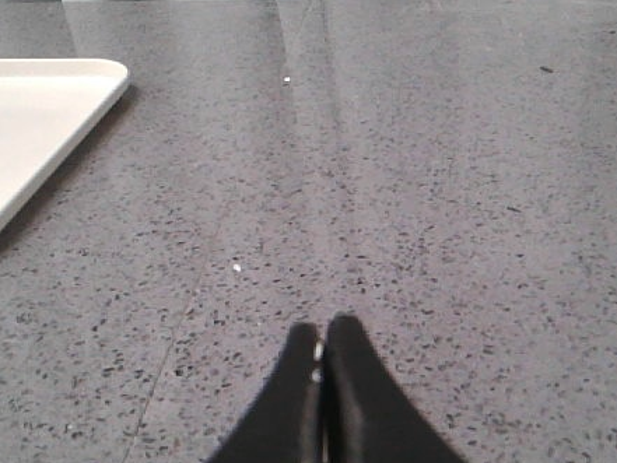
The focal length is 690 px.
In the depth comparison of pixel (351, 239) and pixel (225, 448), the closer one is pixel (225, 448).
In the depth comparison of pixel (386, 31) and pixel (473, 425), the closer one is pixel (473, 425).
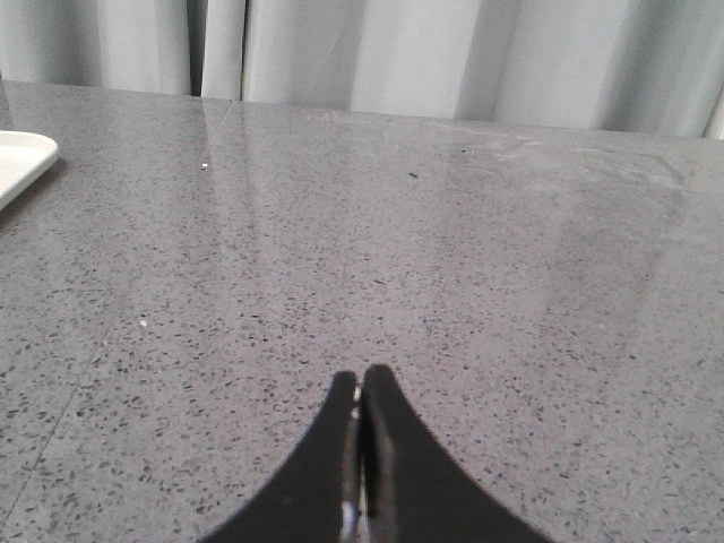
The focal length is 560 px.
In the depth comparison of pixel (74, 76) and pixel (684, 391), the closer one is pixel (684, 391).
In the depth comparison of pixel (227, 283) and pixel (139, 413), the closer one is pixel (139, 413).
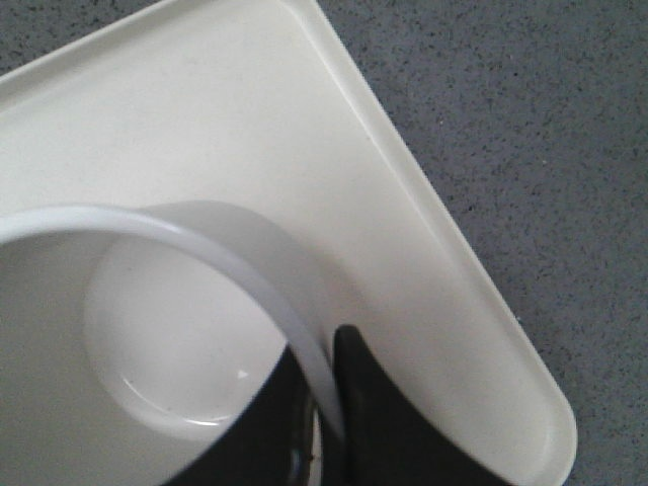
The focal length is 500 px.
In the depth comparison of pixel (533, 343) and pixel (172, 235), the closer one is pixel (172, 235).
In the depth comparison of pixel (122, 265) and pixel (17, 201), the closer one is pixel (122, 265).
